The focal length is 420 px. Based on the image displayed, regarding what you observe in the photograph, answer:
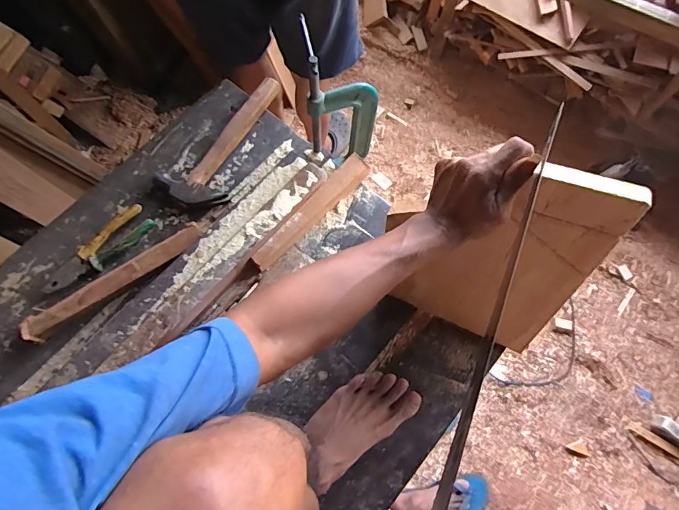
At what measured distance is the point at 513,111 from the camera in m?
1.710

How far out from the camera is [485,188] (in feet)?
1.328

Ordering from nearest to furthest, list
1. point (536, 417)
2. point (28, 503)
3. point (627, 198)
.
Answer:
point (28, 503)
point (627, 198)
point (536, 417)

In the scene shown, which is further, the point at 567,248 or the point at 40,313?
the point at 40,313

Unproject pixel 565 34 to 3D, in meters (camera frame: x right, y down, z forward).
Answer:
(0.764, -0.747, 1.424)

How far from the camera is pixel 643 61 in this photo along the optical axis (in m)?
1.371

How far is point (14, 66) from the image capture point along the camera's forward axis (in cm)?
139.7

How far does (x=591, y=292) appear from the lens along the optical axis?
4.535ft

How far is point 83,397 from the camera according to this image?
23.9 cm

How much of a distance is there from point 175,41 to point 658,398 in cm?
200.8

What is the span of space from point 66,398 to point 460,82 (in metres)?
1.834

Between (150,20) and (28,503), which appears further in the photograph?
(150,20)

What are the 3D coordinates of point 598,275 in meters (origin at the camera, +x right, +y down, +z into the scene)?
(0.862, 0.068, 1.401)

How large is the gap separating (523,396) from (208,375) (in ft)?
4.023

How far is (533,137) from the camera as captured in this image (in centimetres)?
173.1

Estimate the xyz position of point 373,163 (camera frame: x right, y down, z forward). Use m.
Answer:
(0.131, -0.353, 1.628)

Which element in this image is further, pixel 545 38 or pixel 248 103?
pixel 545 38

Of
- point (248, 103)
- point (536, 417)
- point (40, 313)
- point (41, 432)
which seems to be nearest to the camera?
point (41, 432)

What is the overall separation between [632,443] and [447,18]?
1.542 meters

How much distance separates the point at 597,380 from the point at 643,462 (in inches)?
9.71

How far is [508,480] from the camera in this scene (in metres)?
1.161

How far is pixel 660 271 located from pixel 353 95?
1314mm

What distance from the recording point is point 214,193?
762 millimetres
